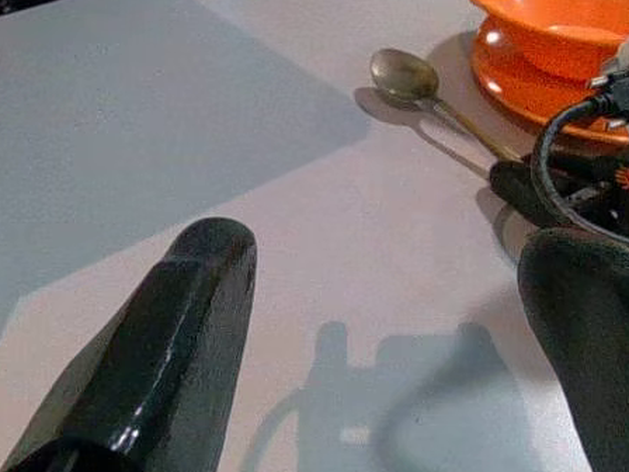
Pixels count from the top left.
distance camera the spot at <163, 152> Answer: 38.8 centimeters.
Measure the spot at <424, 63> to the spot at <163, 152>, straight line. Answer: 19.2 centimeters.
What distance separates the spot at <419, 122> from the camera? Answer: 38.6 centimeters.
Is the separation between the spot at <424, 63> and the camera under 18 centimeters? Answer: No.
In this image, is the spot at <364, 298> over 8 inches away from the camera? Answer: Yes.
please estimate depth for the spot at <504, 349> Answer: 25.0 centimeters.
